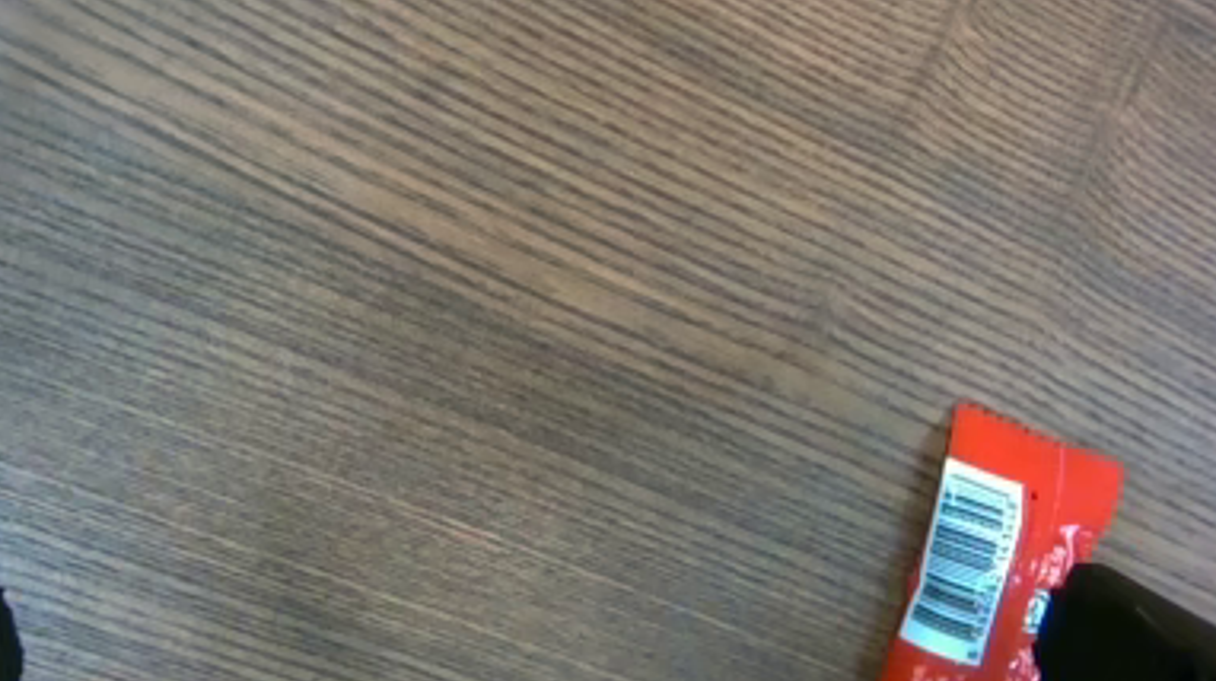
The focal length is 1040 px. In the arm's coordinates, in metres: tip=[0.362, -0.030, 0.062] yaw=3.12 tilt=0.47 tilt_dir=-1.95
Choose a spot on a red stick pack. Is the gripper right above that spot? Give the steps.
Red stick pack: at (1029, 491)
Where the gripper would land: (450, 459)
Error right in the picture: about 0.102 m
Error up in the picture: about -0.009 m
Picture right, in the arm's axes = (cos(yaw), sin(yaw)) = (cos(3.12), sin(3.12)) = (-1.000, 0.022)
Picture up, in the arm's axes = (-sin(yaw), cos(yaw)) = (-0.022, -1.000)
Move = error right * picture right + error up * picture up = 0.102 * (-1.000, 0.022) + (-0.009) * (-0.022, -1.000) = (-0.102, 0.011) m
Target = tip + move = (0.362, -0.030) + (-0.102, 0.011) = (0.260, -0.019) m
Length of the move = sqrt((-0.102)^2 + 0.011^2) = 0.103 m
Lined up (within 0.02 m)? 0.103 >= 0.02, so no
